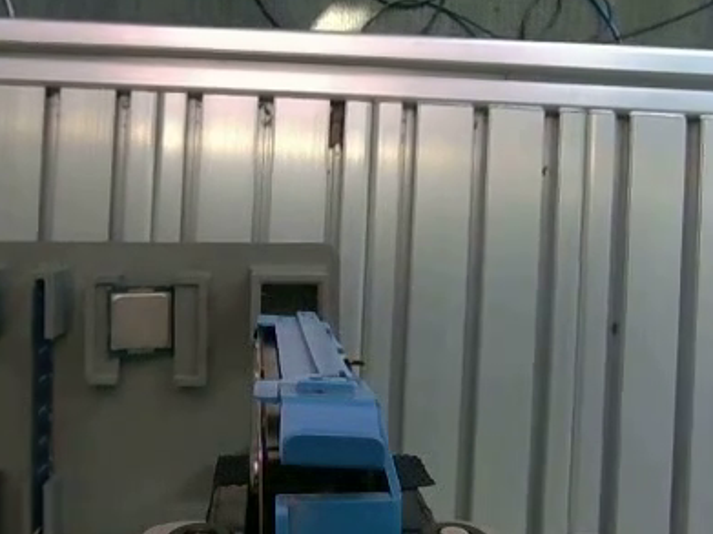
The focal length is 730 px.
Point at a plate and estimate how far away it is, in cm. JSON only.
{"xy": [146, 458], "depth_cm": 39.1}
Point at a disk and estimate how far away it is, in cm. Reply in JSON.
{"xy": [318, 449], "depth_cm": 12.8}
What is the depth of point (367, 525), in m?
0.119
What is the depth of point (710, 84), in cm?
40.3
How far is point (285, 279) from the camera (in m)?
0.360
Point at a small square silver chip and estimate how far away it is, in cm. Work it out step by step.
Position in the image: (139, 318)
Edges: (110, 322), (172, 322)
Size in pixels = 172 - 110 = 62 px
Real size: about 3.2 cm
Depth = focal length * real size / size in pixels = 730 * 3.2 / 62 = 37.7 cm
